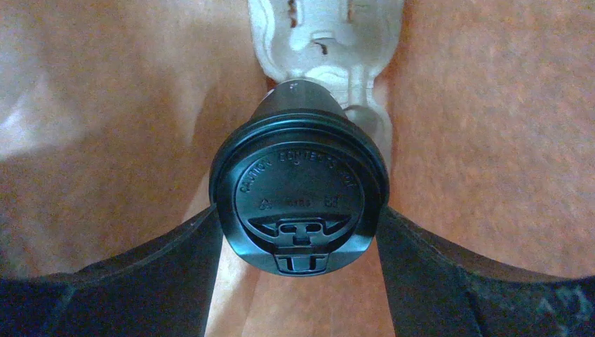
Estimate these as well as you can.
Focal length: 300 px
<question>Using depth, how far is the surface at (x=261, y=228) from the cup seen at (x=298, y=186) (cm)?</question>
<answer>2.9</answer>
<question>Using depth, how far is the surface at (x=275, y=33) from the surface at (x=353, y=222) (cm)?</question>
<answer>16.9</answer>
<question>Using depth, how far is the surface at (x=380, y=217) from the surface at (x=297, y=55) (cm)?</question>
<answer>16.5</answer>
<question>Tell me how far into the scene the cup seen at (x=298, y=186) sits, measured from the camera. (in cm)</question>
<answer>13.0</answer>
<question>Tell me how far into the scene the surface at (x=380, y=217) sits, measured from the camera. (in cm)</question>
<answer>13.2</answer>
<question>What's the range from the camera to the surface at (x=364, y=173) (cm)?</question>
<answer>12.8</answer>
